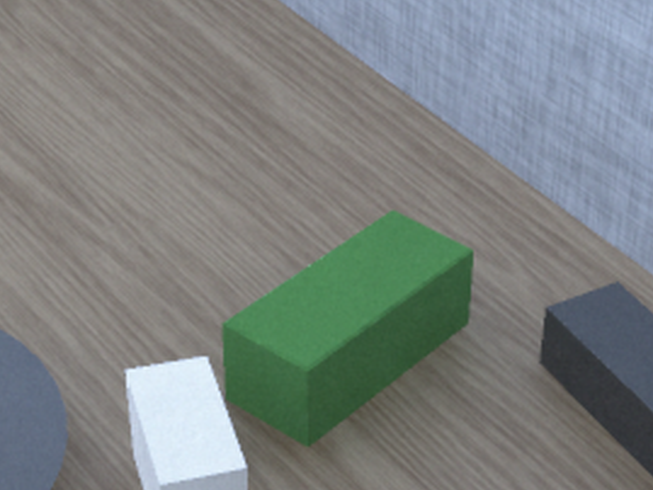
Q1. how far away is the point at <472, 214> from the camera in this shot
No need to be exact.
A1. about 38in

Q2. Which is farther out, the point at <57, 76> or the point at <598, 318>?
A2. the point at <57, 76>

Q3. From this vantage point, how far off is the block @ <345, 326>? No need to be exact.
A3. about 31in

Q4. At what distance from the camera does the point at <197, 469> appear? No need to be exact.
A4. about 28in

Q5. For this image, is the point at <192, 420> less than 20in away from the camera? Return a boolean.
A5. false

